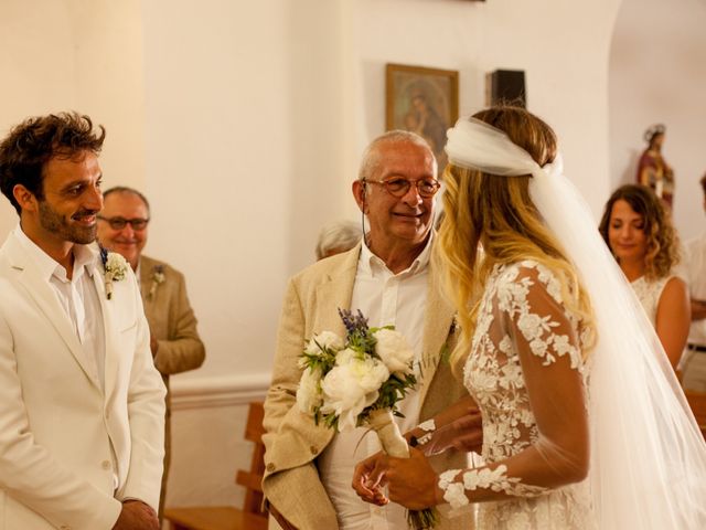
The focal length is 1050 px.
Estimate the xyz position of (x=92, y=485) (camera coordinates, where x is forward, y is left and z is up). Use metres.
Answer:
(3.04, 0.75, -0.64)

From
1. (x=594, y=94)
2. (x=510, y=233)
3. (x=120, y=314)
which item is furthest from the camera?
(x=594, y=94)

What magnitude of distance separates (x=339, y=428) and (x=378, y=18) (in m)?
4.11

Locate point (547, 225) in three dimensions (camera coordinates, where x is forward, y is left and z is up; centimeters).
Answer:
(263, -49, 10)

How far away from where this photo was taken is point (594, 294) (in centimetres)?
264

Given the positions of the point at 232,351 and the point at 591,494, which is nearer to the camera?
the point at 591,494

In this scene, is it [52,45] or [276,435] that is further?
[52,45]

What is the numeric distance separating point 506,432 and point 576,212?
23.0 inches

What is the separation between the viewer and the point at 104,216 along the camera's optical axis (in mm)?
5109

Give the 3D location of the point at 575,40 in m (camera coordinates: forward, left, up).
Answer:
(7.14, -1.51, 1.53)

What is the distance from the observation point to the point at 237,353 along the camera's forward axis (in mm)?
6059

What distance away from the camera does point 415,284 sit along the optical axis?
3508 mm

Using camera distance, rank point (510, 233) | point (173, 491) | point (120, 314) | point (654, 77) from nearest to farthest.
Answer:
point (510, 233) → point (120, 314) → point (173, 491) → point (654, 77)

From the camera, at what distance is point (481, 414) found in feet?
9.83

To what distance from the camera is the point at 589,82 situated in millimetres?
7184

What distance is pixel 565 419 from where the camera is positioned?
2.37 metres

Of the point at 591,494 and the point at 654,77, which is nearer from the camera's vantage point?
the point at 591,494

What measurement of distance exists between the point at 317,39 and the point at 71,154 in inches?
128

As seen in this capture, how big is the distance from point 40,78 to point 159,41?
3.45ft

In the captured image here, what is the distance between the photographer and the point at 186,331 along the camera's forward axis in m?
5.25

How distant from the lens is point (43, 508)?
2977 millimetres

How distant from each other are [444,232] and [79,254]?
1221 mm

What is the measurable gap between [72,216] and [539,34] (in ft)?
15.1
